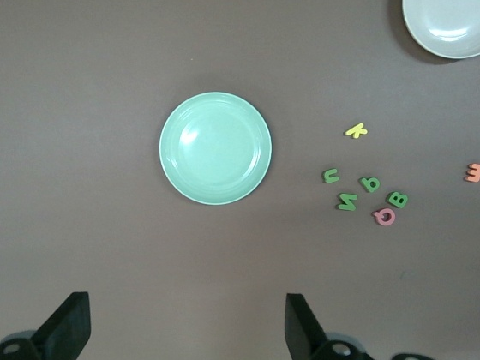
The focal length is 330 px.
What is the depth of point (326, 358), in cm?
10.1
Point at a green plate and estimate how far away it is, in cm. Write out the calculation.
Pixel: (216, 147)
Edges: (159, 148), (271, 148)
Apparent span = 271 - 159 = 112 px
True span: about 20.0 cm
Distance = focal length * true span / apparent span = 330 * 20.0 / 112 = 58.9 cm
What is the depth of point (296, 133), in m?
0.610
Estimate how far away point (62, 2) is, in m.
0.593
